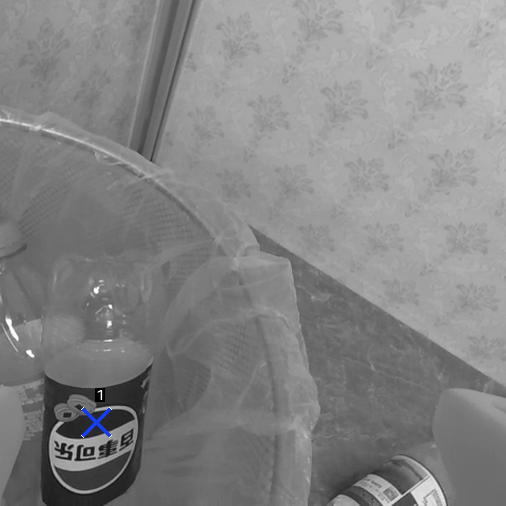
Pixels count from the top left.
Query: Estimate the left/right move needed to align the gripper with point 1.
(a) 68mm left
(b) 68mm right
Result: a
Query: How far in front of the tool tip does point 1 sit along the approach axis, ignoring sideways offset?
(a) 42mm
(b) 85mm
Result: b
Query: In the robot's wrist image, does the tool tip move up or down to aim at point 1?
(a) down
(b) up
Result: a
